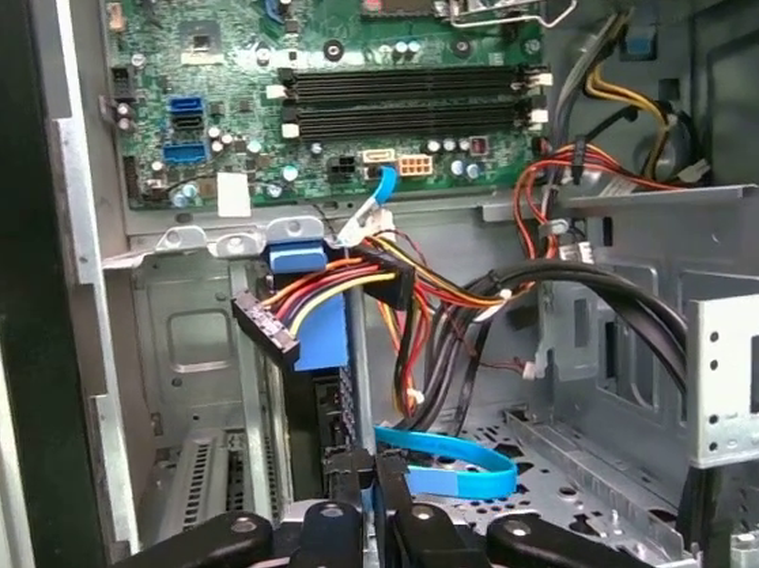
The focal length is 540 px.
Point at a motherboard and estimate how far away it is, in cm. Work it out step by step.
Location: (298, 71)
Opposite edges: (112, 78), (539, 78)
Size in pixels = 539 - 112 = 427 px
Real size ≈ 23.9 cm
Distance = focal length × real size / size in pixels = 540 × 23.9 / 427 = 30.2 cm
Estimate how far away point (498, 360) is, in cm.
35.5
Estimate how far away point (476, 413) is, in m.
0.354
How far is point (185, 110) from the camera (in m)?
0.293
